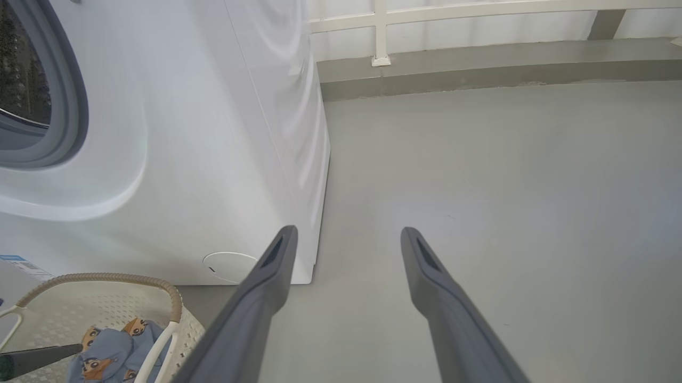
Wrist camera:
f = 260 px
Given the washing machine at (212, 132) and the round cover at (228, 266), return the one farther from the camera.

The round cover is the farther one.

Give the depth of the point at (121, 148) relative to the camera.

27.1 centimetres or so.

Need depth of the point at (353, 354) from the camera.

37.5 centimetres, roughly.

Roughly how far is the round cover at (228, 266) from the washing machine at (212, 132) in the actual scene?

I get 25.3 centimetres.

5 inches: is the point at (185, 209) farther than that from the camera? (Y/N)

Y.

